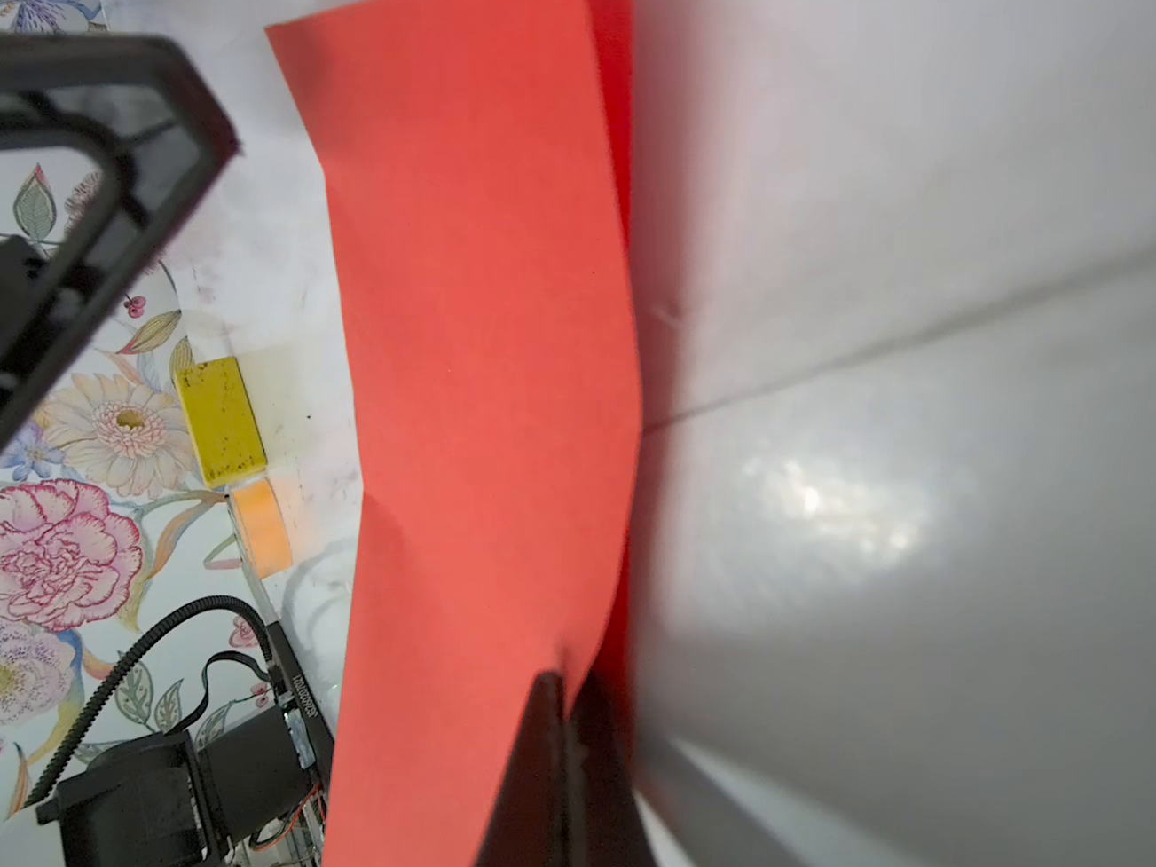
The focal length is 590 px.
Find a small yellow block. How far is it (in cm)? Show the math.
Pixel: (212, 383)
Endpoints: (204, 363), (238, 481)
Span in pixels = sqrt((238 - 204)^2 + (481 - 363)^2) = 123 px
Real span: about 6.1 cm
Depth = focal length * real span / span in pixels = 590 * 6.1 / 123 = 29.3 cm
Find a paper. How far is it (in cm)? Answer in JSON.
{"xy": [454, 95], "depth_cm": 7.5}
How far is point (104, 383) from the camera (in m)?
0.575
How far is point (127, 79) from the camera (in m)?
0.074
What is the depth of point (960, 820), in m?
0.050
